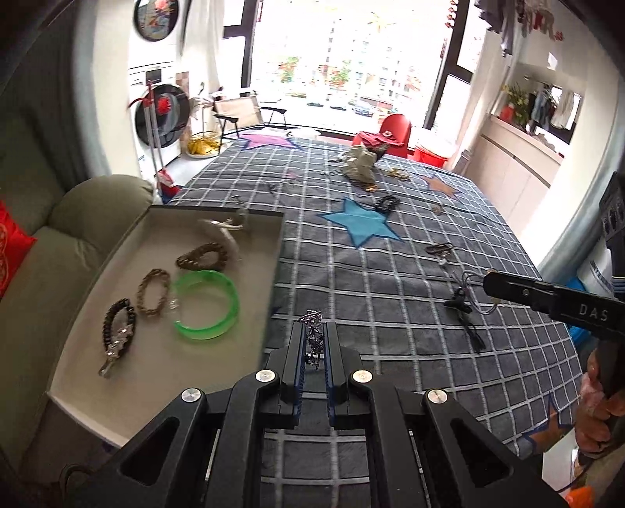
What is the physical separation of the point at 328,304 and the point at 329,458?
0.156m

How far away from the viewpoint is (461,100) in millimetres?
1490

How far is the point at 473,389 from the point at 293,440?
0.193 metres

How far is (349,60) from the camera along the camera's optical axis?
1.515 meters

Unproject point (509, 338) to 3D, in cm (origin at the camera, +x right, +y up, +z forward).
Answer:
(27.2, -10.0, 24.6)

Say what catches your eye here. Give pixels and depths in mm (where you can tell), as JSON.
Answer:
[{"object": "green bangle", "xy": [206, 304]}, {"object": "small silver ornament", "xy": [313, 332], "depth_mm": 127}, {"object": "open tray", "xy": [70, 352]}]

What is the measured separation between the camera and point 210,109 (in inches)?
61.65

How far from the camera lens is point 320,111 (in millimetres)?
1908

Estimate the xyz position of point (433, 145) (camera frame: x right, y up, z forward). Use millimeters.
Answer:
(1004, 1043, 1690)

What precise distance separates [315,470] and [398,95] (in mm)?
2478

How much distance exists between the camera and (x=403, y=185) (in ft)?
1.636

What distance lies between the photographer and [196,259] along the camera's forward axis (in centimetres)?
26.0

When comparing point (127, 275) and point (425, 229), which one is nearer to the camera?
point (127, 275)

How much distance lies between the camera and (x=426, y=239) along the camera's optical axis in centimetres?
36.5

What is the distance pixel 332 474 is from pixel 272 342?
0.132 metres

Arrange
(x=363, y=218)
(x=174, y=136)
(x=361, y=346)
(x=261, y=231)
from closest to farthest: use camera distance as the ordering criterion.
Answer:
(x=361, y=346) → (x=261, y=231) → (x=363, y=218) → (x=174, y=136)

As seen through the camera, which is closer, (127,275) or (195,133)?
(127,275)

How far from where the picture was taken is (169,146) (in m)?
1.497
